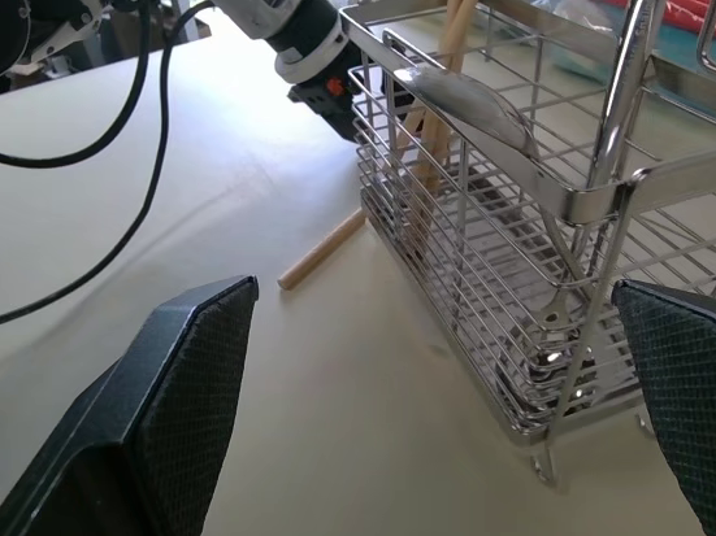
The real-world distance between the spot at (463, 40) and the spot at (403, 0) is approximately 4.1 cm.
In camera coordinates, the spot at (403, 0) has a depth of 27.4 cm.
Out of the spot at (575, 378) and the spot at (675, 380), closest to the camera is the spot at (675, 380).
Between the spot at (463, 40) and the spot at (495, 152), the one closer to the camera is the spot at (495, 152).
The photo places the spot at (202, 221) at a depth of 39.1 cm.
